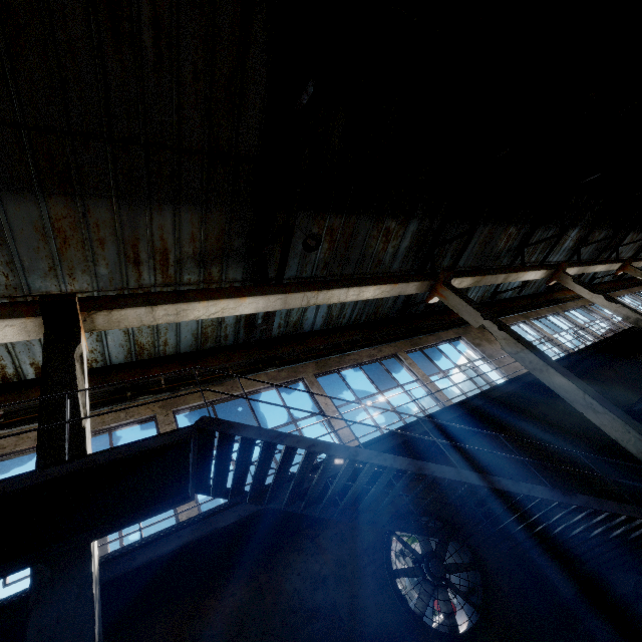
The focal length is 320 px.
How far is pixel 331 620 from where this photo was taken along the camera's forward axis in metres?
5.56

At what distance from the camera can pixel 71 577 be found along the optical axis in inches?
116

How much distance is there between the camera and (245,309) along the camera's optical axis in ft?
24.0

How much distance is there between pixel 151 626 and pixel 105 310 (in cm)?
512

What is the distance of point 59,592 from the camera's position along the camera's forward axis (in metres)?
2.86

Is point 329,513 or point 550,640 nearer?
point 329,513

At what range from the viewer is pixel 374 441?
5.69 m

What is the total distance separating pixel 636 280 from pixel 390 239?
3474 centimetres

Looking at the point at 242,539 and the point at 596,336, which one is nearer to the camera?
the point at 242,539

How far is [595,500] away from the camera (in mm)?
3400

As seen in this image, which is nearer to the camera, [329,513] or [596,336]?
[329,513]

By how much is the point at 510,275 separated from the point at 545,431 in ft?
20.2

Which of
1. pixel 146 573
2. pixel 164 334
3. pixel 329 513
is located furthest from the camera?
pixel 164 334

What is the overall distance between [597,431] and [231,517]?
1325 cm

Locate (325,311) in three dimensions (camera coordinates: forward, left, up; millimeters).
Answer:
(11539, -162, 343)

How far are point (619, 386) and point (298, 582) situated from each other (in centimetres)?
1626

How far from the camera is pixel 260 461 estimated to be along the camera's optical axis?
3.21m

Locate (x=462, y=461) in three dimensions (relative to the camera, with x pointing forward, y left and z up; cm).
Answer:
(891, -394, -391)

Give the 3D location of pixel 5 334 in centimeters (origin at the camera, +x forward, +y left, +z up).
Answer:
(515, 506, -22)

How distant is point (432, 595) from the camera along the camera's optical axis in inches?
257

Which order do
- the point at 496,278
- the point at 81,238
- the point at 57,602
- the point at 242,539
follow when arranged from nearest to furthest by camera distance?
the point at 57,602 → the point at 242,539 → the point at 81,238 → the point at 496,278

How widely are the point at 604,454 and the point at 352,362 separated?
8398 millimetres

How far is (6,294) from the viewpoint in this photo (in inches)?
250
